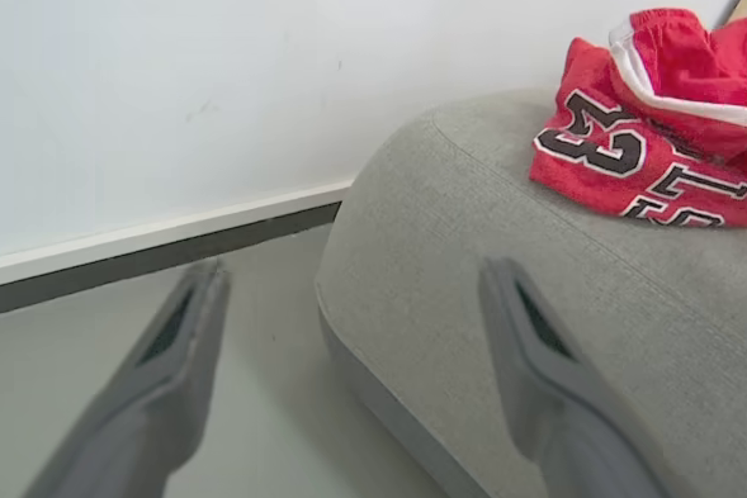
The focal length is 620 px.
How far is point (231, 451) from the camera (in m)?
0.589
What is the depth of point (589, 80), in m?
0.471
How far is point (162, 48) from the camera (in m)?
0.586
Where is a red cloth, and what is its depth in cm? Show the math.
Location: (657, 159)
Opposite edges: (684, 224), (697, 18)
Span in the image = √((697 − 684)² + (224 − 18)²) = 206 px
Physical span ≈ 14.6 cm
Depth = focal length × physical span / span in the image = 620 × 14.6 / 206 = 43.9 cm
